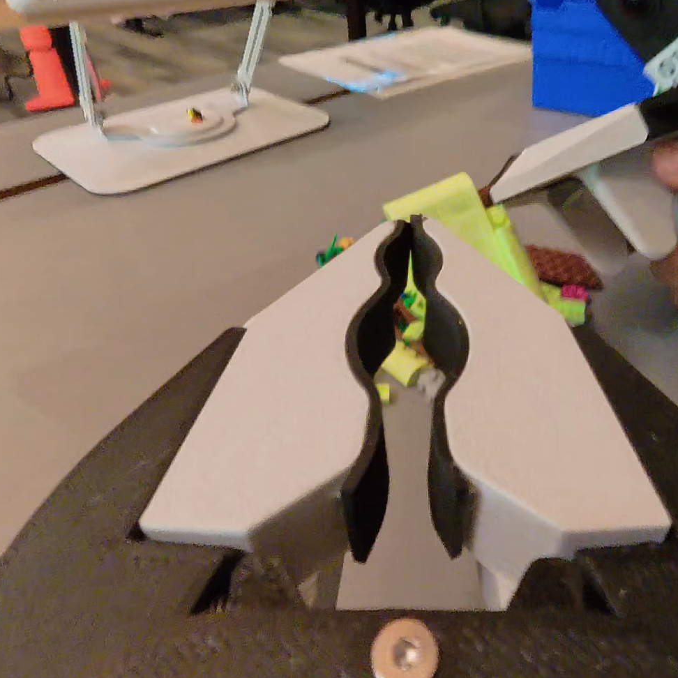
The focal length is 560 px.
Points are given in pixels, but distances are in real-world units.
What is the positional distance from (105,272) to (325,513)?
319 millimetres

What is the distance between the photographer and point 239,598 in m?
0.06

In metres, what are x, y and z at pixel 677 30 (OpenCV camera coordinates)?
(0.167, -0.152, 0.241)

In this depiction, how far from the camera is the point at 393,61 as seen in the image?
68.2 cm

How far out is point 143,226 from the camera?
394 mm

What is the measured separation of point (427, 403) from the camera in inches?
9.86

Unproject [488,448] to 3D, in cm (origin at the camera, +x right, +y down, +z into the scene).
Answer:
(2.0, 1.4, 7.4)

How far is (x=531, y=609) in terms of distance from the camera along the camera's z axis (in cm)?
5.8

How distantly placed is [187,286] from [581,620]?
0.31 m

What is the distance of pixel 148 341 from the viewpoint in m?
0.30

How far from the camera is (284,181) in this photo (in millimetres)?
434

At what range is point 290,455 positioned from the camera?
77mm

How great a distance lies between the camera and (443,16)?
2247 mm

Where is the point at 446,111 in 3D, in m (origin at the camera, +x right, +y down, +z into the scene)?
(0.110, -0.230, 0.533)
